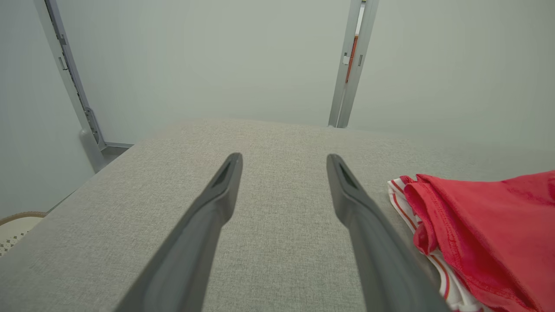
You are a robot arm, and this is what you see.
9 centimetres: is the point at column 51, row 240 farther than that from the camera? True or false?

True.

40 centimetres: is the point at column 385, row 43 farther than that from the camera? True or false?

True.

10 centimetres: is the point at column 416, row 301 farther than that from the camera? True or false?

False.

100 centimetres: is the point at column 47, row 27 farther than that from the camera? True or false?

False.

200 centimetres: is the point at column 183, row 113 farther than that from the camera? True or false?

False.

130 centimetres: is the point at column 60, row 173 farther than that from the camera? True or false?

False.

